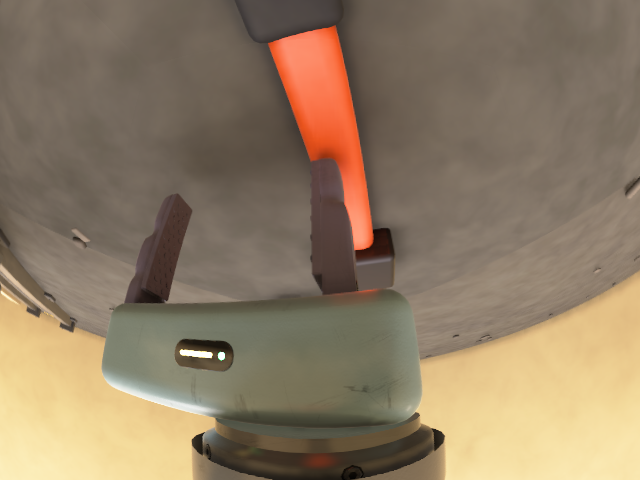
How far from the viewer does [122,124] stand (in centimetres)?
10.2

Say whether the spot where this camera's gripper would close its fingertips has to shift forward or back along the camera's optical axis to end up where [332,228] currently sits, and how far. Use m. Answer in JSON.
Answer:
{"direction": "back", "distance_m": 0.030}

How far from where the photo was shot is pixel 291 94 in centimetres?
9.0

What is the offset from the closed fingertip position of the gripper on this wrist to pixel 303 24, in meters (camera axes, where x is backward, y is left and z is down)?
(0.053, 0.002, -0.039)

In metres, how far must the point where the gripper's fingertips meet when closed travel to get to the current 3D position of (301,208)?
0.057

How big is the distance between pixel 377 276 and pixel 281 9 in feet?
0.605

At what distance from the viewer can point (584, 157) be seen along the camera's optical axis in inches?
4.43

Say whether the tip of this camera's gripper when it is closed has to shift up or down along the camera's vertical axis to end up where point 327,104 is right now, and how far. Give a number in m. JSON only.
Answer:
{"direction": "up", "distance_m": 0.023}

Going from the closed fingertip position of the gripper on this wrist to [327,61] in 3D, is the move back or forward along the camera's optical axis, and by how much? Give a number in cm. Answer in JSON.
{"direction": "back", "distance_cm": 3.8}

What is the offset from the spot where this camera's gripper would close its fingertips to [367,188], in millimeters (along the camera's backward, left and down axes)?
(-40, -32, -1)

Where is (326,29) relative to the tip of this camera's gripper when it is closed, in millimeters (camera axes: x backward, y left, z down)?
(48, -5, -42)

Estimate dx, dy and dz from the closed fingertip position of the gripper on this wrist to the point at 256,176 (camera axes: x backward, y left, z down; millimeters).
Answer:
(-30, 35, -7)

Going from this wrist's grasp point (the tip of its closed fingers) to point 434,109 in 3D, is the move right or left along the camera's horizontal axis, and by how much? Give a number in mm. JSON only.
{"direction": "right", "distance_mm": 59}

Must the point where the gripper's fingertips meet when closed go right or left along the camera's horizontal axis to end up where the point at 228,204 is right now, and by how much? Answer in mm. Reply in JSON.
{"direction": "left", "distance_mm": 59}

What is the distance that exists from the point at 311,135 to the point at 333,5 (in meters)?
0.057

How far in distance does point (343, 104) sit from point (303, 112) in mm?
17

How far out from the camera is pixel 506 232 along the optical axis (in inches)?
7.75

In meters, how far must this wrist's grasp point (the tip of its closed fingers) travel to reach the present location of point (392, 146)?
0.048

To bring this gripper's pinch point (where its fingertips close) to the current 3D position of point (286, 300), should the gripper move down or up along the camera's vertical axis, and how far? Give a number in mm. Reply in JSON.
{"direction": "down", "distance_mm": 46}

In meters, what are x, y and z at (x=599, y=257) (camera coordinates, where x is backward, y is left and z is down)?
(-0.285, -0.552, 0.035)
